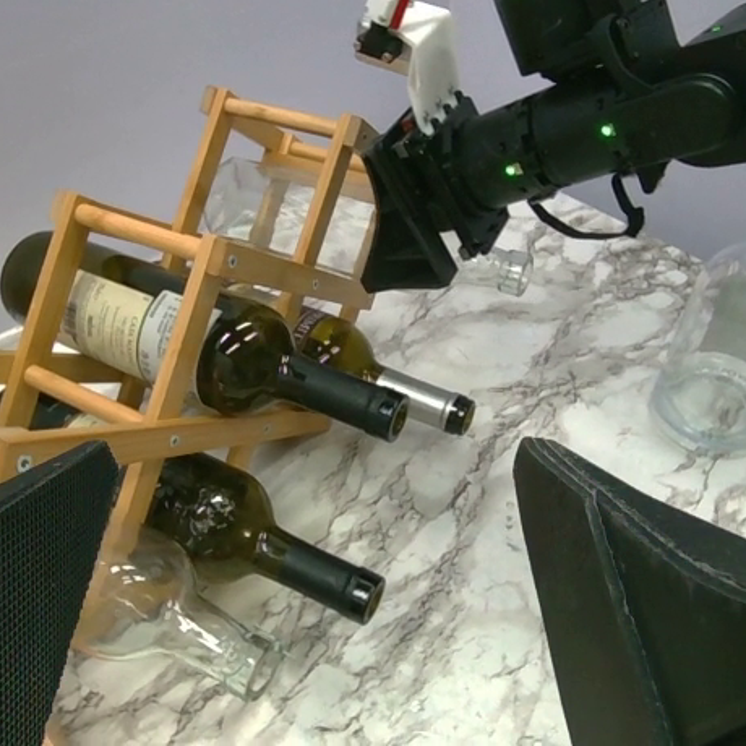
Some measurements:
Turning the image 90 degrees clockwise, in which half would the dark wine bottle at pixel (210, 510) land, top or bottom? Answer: Top.
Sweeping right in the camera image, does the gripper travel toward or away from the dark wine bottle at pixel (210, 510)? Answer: Away from.
